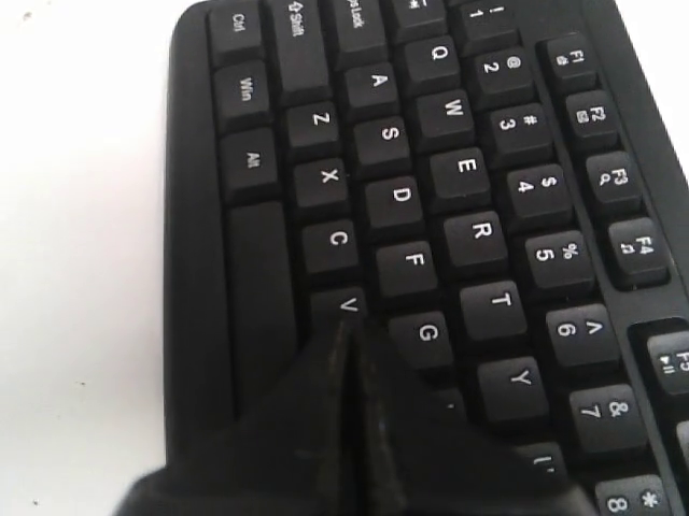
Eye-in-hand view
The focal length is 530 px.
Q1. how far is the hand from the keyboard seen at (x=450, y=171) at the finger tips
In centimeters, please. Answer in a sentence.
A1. The keyboard sits 6 cm from the gripper's fingertips.

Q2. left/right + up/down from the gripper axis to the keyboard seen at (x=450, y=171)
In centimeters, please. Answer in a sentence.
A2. Shift 3 cm right and 4 cm up.

